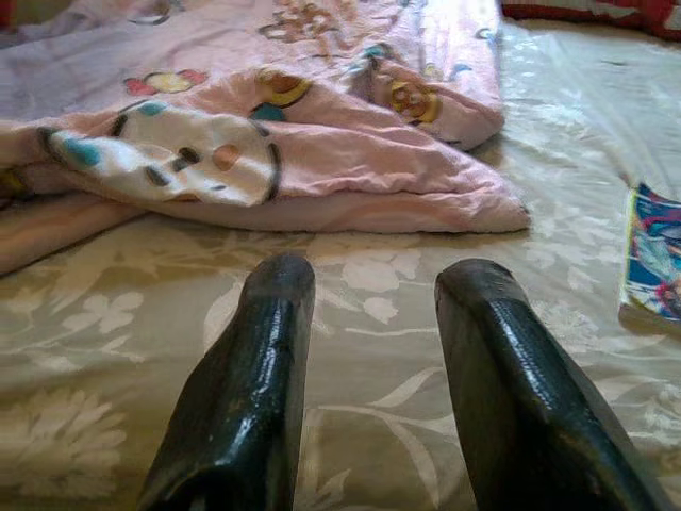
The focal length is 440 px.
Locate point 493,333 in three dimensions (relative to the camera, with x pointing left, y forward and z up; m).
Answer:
(-0.025, 0.070, -0.013)

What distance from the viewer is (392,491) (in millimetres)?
295

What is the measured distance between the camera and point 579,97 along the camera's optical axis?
0.71 metres

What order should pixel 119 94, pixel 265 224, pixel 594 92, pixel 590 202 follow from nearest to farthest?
pixel 265 224 < pixel 590 202 < pixel 119 94 < pixel 594 92

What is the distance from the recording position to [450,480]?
29.4 cm

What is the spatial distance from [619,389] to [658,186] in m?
0.33

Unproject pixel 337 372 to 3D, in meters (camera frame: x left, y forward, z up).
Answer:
(0.003, 0.323, -0.089)

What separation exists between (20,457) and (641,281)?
52.4 centimetres

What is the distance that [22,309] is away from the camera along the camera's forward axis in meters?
0.34

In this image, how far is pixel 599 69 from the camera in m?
0.81

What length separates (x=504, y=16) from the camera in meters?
1.01

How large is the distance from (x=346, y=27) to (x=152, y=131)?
59.4cm

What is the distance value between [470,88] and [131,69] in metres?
0.51

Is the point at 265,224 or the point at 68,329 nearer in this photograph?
the point at 68,329

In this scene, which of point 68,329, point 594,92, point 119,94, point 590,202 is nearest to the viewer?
point 68,329

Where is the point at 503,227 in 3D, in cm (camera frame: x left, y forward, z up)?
(-16.7, 43.9, 2.9)

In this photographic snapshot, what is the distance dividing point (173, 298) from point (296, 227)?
0.419 ft

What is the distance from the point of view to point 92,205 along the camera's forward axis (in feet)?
1.30

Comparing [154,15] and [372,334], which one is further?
[154,15]

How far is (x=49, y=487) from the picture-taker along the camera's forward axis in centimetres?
31.1

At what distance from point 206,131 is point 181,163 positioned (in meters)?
0.04

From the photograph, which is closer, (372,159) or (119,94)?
(372,159)

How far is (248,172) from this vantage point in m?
0.40
